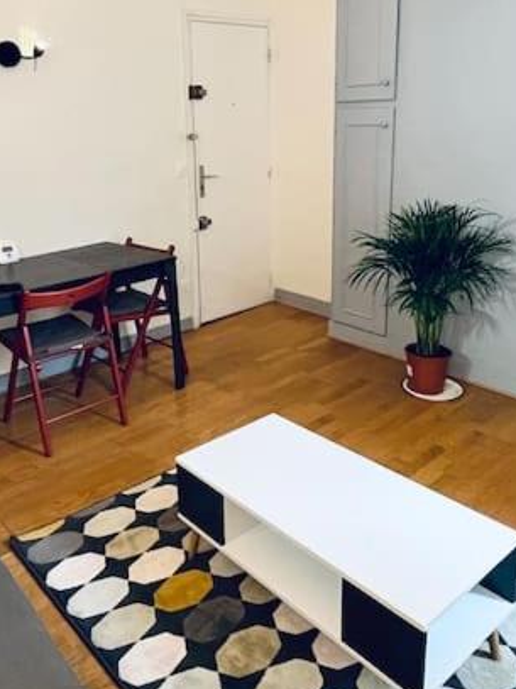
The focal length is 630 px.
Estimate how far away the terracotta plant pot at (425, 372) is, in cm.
324.6
